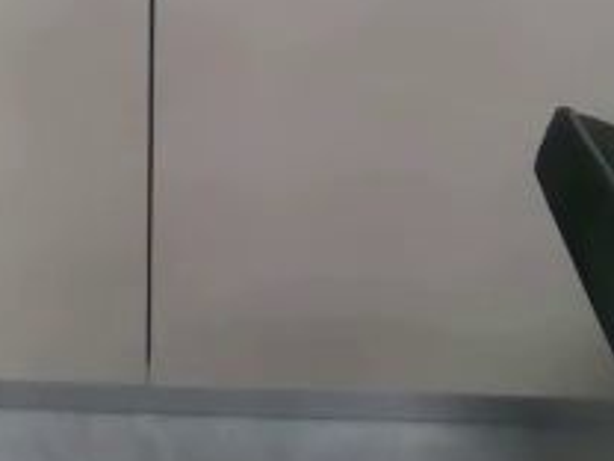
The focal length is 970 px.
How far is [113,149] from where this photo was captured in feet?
1.83

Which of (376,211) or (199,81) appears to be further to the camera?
(376,211)

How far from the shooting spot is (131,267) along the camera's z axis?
0.63 metres

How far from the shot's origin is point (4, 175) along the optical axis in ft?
1.85

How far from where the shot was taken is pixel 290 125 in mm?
560

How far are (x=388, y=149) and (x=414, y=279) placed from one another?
117 mm

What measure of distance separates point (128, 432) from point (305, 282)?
256 millimetres

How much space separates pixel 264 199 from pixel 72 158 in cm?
12.2

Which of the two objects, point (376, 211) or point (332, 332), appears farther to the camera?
point (332, 332)

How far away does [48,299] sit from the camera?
2.117 feet

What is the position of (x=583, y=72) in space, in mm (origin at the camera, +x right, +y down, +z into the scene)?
(146, -86, 553)

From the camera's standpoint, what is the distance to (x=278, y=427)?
2.744 ft

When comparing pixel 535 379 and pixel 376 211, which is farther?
pixel 535 379

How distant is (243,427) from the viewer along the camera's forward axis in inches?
32.70

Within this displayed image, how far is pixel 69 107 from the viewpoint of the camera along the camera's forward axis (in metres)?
0.53

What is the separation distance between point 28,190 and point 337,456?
1.264 ft

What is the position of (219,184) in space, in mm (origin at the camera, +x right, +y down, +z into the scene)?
(-56, -27, 587)
